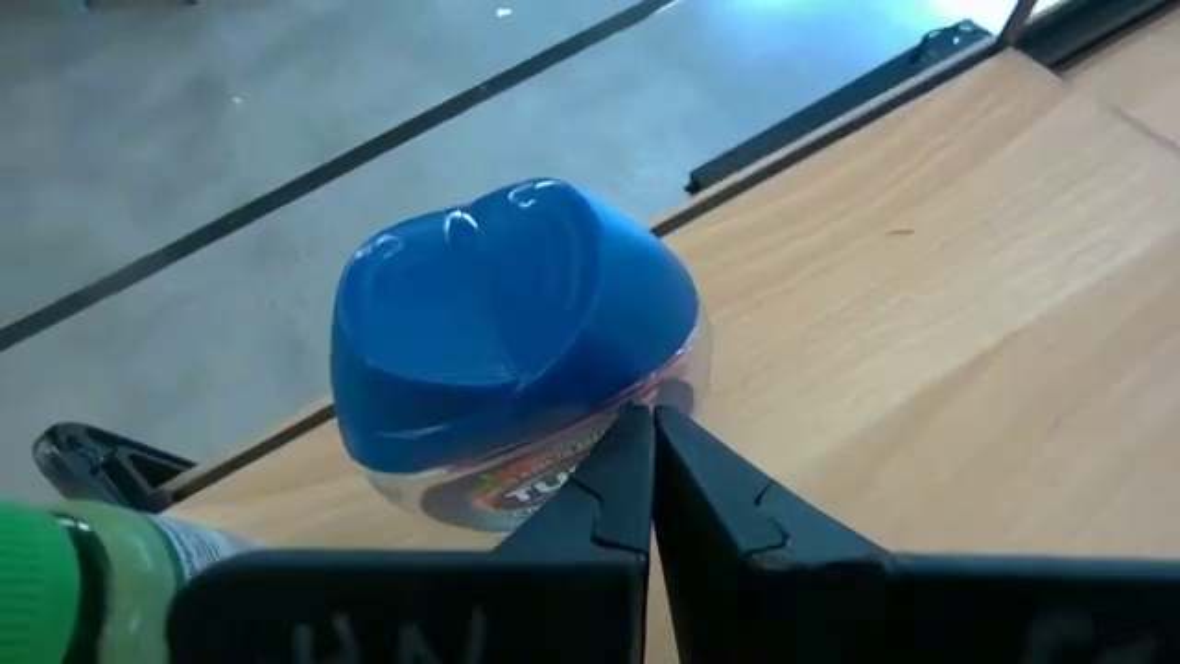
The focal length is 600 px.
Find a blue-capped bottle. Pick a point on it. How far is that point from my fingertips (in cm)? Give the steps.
Where the fingertips would meet: pixel (649, 442), depth ≈ 11.0 cm
Blue-capped bottle: pixel (519, 316), depth ≈ 10.7 cm
Ahead = object depth - fingertip depth = 10.7 - 11.0 = -0.3 cm
Right of the fingertips ≈ -2.4 cm
Down from the fingertips ≈ -2.3 cm
Straight-line distance = √(ahead² + right² + down²) = √((-0.3)² + (-2.4)² + (-2.3)²) = 3.3 cm
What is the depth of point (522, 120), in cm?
156.7
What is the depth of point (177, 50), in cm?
203.3
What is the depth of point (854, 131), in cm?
22.0
